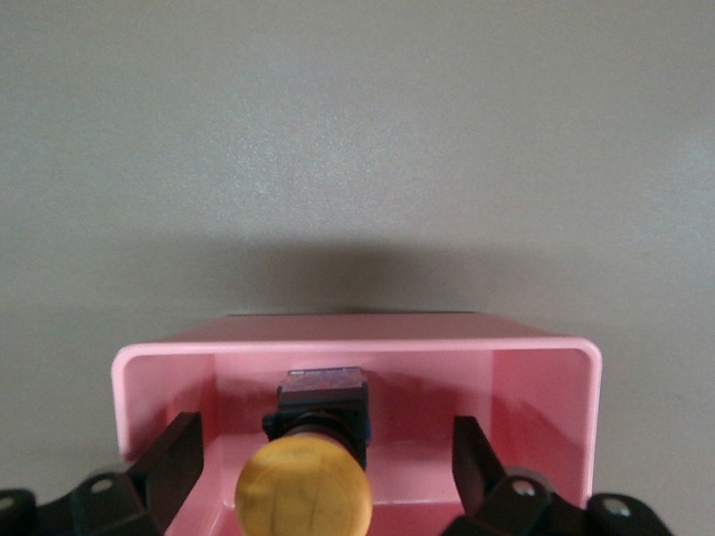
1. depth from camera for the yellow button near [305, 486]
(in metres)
0.116m.
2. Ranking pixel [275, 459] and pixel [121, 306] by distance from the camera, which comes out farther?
Pixel [121, 306].
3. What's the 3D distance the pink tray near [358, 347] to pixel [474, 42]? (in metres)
0.143m.
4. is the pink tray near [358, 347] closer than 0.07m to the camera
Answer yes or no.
No.
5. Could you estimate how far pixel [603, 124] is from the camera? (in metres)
0.192m.
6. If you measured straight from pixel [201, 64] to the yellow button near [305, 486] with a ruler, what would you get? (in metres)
0.167m.
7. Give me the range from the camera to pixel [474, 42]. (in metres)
0.185m.
